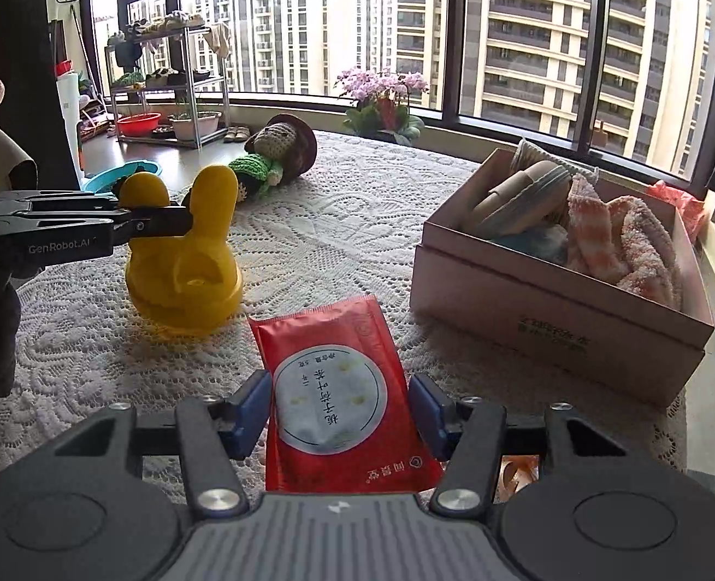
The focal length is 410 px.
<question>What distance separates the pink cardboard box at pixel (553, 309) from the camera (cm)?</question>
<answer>21.9 centimetres</answer>
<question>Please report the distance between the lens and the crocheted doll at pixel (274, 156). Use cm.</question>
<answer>42.6 centimetres</answer>
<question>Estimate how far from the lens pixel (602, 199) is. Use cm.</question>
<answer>32.7 centimetres</answer>
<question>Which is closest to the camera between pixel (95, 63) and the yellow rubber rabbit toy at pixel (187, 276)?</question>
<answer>The yellow rubber rabbit toy at pixel (187, 276)</answer>
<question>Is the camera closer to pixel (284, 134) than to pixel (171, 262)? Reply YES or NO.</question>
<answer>NO</answer>
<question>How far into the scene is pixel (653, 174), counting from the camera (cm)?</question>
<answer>150.1 centimetres</answer>
